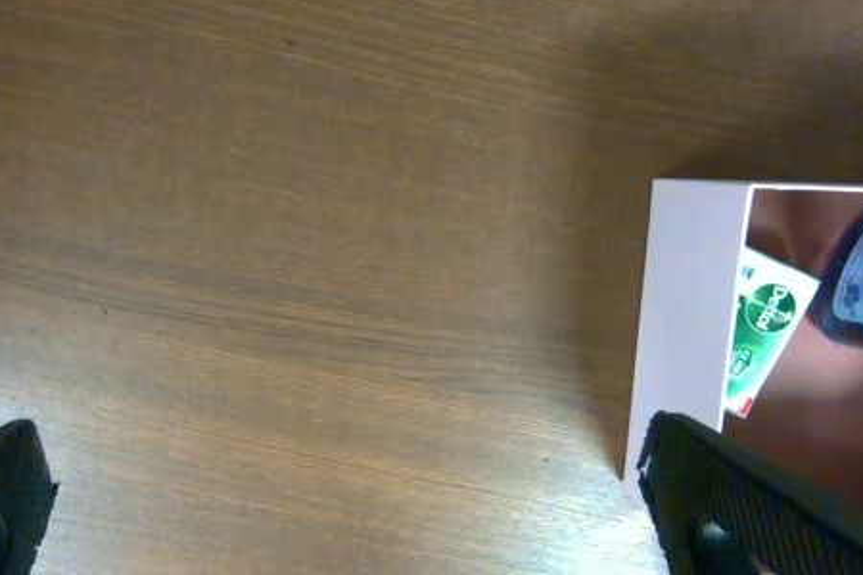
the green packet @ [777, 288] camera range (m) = 0.336
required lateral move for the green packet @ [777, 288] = right
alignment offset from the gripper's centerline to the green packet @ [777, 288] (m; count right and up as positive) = [0.230, -0.104]
